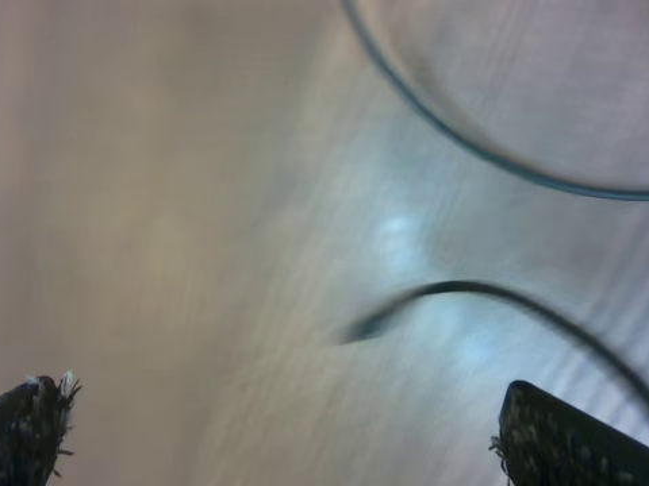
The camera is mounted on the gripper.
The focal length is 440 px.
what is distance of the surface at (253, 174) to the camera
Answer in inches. 9.9in
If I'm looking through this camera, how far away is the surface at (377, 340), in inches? 9.2in
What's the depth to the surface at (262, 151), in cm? 24.8cm
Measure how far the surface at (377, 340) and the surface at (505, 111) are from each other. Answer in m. 0.126m
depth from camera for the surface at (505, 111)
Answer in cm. 19.5cm
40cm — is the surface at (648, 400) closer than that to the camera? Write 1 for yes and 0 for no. 1
